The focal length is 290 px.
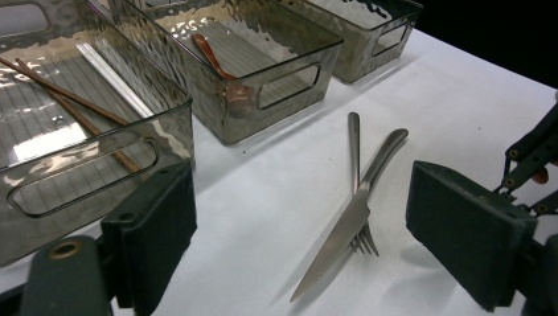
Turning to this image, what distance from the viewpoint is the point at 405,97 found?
15.16 inches

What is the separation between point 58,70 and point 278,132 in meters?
0.261

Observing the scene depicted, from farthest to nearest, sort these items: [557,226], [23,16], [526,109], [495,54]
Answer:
[495,54]
[526,109]
[23,16]
[557,226]

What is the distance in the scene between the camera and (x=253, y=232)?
0.743 feet

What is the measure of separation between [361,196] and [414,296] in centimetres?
8.5

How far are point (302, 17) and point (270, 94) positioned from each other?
9.4 centimetres

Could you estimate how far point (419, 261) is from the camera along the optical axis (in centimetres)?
22.8

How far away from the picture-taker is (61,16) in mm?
325

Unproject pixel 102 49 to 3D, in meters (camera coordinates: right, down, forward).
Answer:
(-0.202, -0.124, 0.326)

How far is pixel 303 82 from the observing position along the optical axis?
0.365 metres

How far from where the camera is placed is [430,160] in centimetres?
30.9

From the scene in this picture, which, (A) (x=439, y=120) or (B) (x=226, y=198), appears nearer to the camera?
(B) (x=226, y=198)

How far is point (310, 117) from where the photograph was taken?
0.330 metres

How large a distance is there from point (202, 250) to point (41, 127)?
0.199 m

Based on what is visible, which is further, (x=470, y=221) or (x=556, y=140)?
(x=556, y=140)

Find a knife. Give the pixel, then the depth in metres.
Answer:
(349, 224), 0.226 metres

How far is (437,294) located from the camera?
212 mm

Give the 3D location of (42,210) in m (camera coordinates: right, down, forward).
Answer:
(-0.175, 0.039, 0.211)
